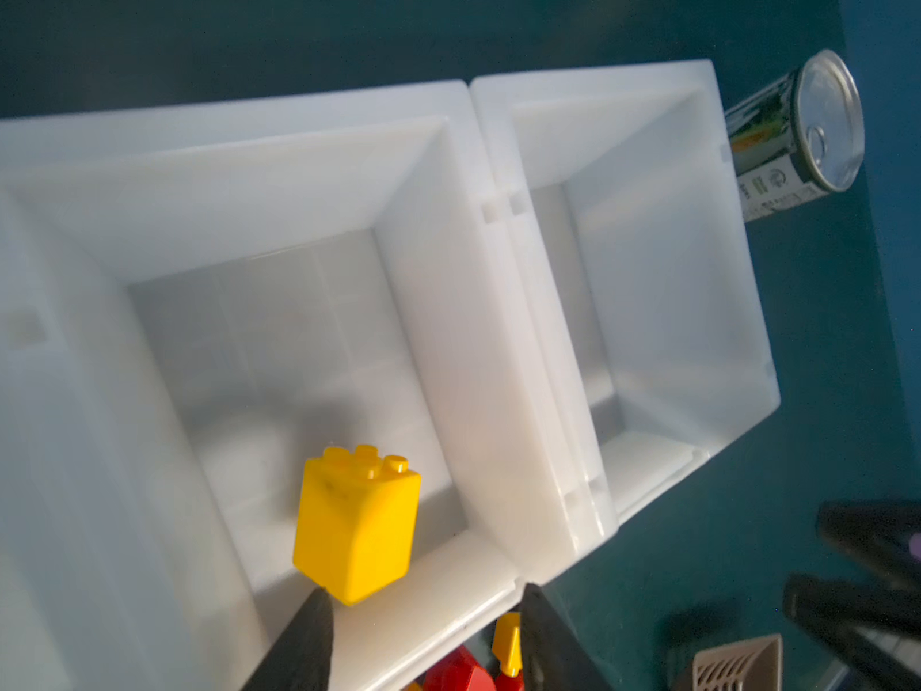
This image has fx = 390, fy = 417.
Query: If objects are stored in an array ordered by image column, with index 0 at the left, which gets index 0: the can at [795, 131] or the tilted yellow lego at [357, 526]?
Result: The tilted yellow lego.
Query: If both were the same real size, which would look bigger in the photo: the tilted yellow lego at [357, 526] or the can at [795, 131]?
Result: The tilted yellow lego.
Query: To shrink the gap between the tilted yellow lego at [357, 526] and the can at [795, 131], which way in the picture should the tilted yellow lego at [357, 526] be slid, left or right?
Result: Right.
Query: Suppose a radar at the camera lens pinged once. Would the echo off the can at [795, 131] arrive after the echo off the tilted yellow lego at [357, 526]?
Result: Yes.
